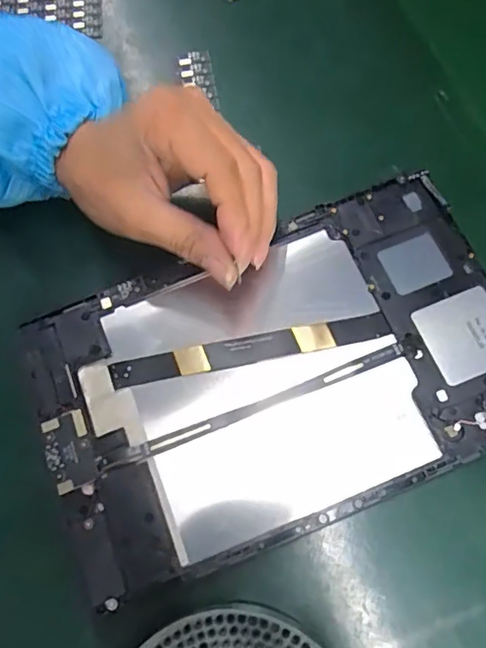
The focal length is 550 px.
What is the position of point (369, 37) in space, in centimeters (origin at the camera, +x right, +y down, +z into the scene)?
(8.4, -19.0, 36.1)

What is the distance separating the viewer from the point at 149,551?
25.7cm

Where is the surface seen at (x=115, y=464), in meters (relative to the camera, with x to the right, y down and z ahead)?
(-0.062, 0.068, 0.269)

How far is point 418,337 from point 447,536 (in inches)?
3.78

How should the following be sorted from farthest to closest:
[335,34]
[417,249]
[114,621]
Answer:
[335,34]
[417,249]
[114,621]

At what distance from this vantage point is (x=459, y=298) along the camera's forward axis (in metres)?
0.287

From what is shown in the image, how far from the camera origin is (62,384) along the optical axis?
0.940 feet

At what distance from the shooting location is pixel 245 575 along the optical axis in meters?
0.260

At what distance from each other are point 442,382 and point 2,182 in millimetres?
257

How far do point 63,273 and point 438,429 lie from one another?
0.225 metres

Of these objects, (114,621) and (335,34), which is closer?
(114,621)

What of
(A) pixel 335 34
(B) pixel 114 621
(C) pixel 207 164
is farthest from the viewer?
(A) pixel 335 34

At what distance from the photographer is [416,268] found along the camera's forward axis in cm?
29.3

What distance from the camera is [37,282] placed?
1.072ft

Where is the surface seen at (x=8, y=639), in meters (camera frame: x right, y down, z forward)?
(-0.113, 0.153, 0.269)

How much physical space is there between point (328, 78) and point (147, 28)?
14.0cm

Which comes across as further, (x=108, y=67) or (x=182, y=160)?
(x=108, y=67)

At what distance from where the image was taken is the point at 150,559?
255 millimetres

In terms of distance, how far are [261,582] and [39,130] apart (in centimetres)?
24.6

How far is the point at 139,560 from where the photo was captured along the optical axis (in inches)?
10.05

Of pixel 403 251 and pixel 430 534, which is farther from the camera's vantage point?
pixel 403 251

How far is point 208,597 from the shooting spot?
0.846 feet

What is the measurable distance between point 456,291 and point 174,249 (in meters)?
0.149
